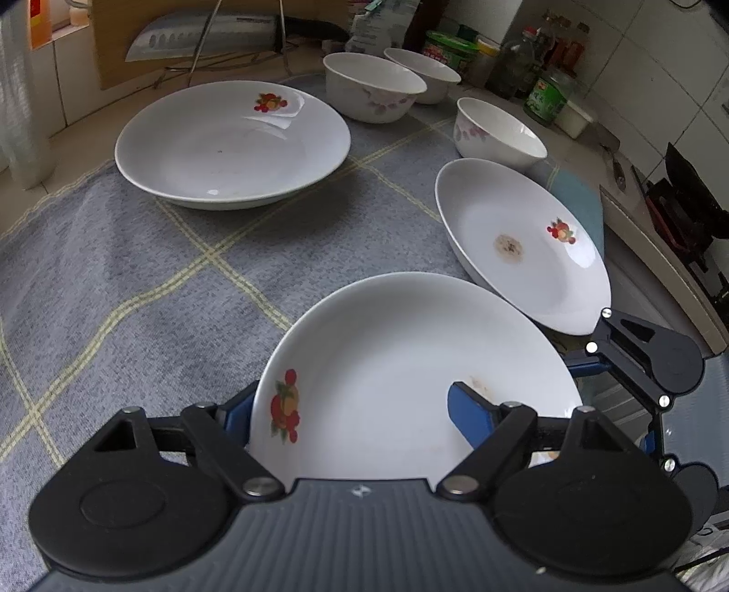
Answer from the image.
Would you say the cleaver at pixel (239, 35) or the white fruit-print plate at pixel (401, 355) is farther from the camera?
cleaver
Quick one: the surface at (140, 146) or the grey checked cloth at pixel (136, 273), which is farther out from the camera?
surface at (140, 146)
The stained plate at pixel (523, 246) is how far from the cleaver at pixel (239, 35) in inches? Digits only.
14.2
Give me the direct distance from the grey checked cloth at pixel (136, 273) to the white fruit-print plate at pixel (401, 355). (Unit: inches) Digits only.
6.3
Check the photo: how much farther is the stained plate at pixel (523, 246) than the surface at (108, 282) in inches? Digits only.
4.7
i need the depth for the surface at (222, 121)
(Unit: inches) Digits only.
10.2
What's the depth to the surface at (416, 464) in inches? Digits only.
5.9
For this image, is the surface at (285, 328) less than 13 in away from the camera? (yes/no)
yes
